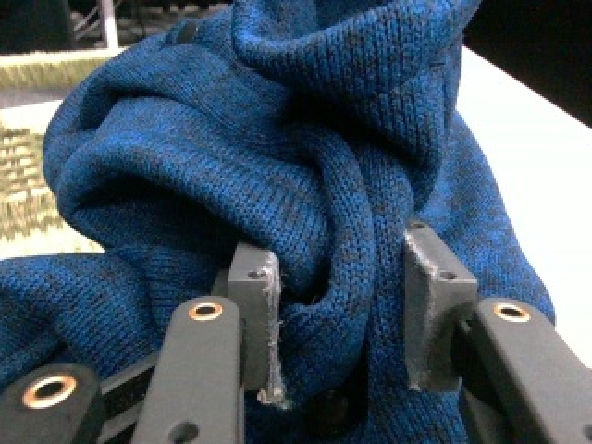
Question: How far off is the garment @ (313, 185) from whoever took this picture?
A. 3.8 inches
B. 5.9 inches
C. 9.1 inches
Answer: A

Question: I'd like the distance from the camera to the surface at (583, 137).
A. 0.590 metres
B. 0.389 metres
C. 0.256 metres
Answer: A

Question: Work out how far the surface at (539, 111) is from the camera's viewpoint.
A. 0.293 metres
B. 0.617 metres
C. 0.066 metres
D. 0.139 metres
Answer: B

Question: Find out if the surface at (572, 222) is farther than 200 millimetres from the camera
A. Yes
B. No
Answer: A

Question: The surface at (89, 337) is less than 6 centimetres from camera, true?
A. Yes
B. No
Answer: B

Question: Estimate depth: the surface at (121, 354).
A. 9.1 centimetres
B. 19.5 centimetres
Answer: A

